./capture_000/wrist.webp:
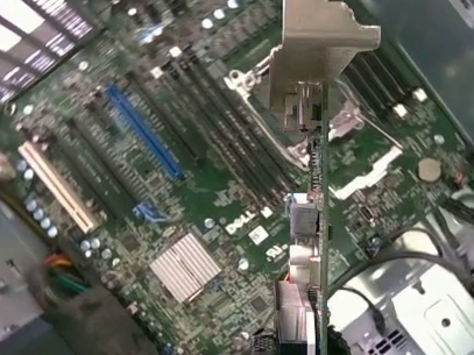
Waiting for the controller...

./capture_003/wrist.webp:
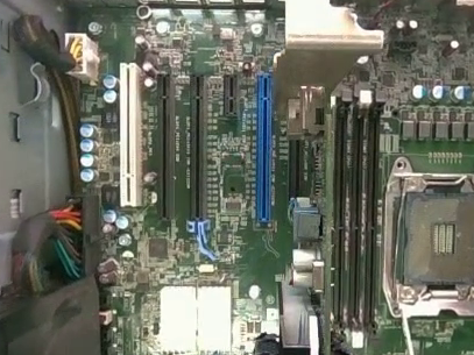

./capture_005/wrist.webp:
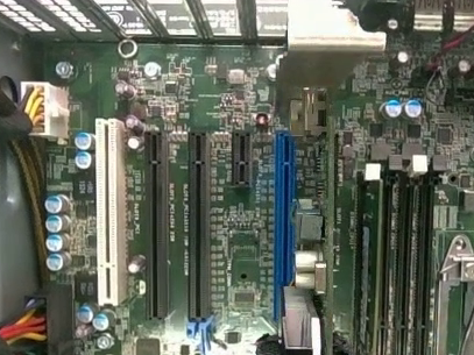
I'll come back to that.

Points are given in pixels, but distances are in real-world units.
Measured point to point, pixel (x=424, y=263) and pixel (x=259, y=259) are 8 centimetres apart.
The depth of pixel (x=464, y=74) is 21 centimetres.
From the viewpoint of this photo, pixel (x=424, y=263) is 21 centimetres away.
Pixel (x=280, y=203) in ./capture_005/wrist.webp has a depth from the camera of 22 centimetres.
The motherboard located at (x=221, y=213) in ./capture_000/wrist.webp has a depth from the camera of 38 centimetres.
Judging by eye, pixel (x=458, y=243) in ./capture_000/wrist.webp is 38 centimetres from the camera.
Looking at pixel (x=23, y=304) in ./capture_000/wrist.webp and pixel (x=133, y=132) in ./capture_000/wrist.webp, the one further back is pixel (x=133, y=132) in ./capture_000/wrist.webp.
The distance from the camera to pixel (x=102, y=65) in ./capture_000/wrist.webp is 39 centimetres.
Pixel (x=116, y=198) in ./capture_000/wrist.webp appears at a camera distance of 39 centimetres.
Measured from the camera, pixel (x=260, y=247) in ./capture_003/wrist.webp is 29 centimetres away.
